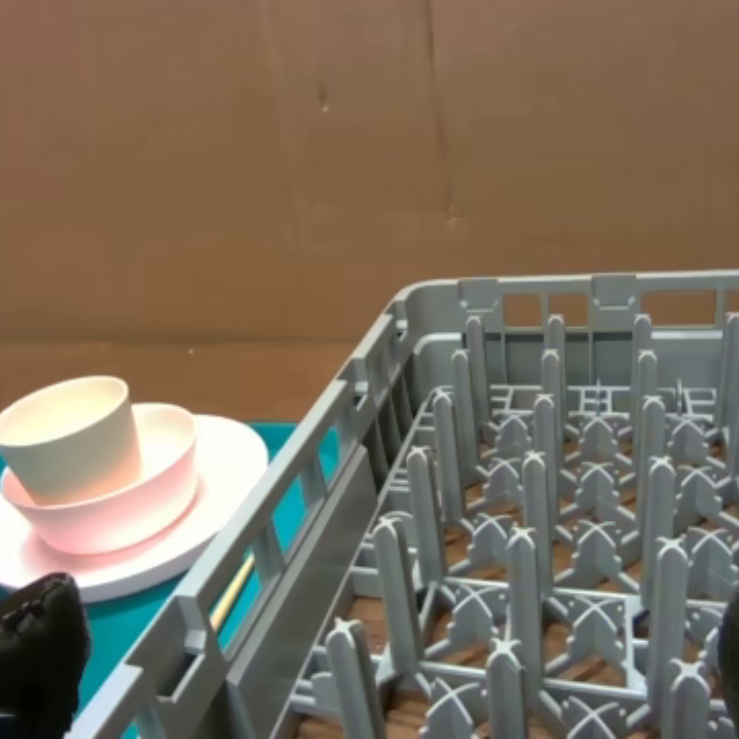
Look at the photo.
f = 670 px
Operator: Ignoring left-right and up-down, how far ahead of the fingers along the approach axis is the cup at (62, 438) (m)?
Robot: The cup at (62, 438) is 0.234 m ahead.
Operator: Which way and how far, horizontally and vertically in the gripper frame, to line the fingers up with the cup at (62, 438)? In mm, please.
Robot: It's 183 mm left and 112 mm down.
